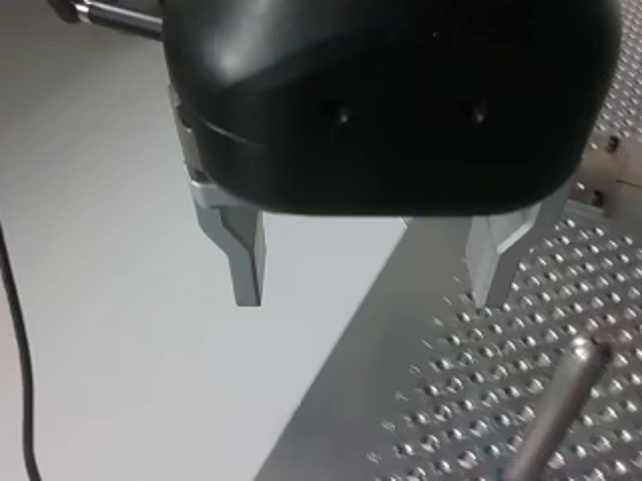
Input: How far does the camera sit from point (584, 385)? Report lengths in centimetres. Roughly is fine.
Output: 17 centimetres
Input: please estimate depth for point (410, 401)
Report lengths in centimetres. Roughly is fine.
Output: 33 centimetres
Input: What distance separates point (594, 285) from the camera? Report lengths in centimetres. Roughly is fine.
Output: 40 centimetres
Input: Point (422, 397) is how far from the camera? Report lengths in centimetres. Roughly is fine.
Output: 33 centimetres
